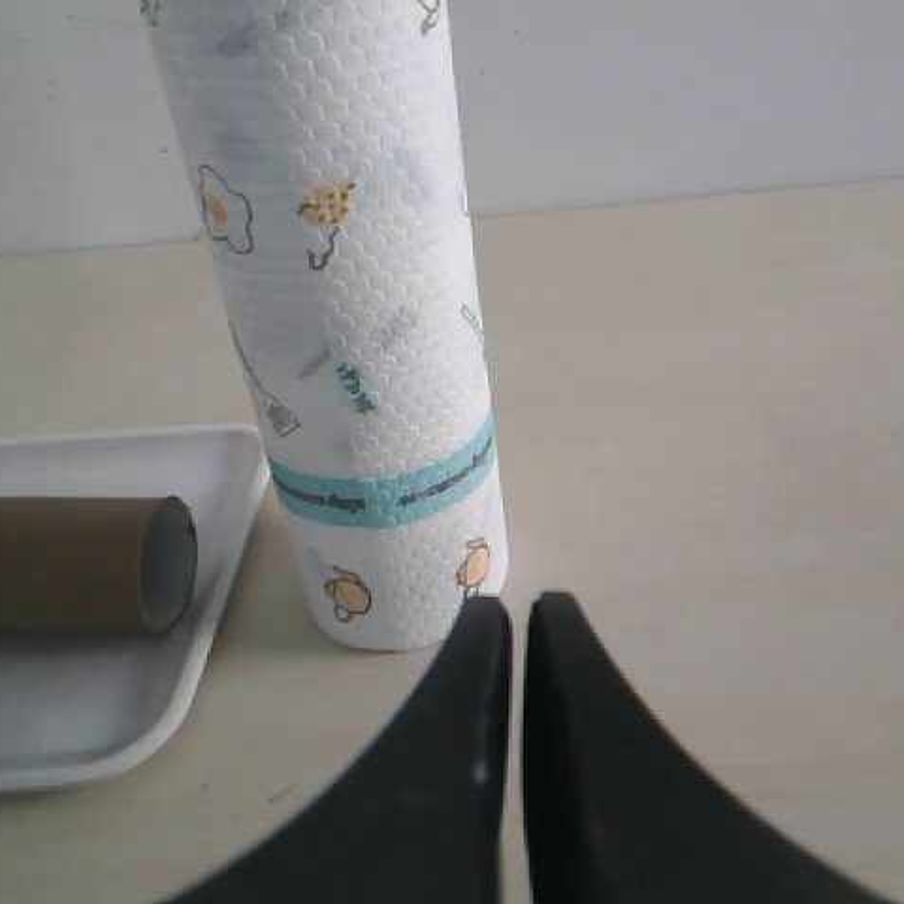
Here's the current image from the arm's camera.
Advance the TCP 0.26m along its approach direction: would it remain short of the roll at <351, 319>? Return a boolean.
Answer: false
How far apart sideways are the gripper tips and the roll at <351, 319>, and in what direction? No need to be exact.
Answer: 5cm left
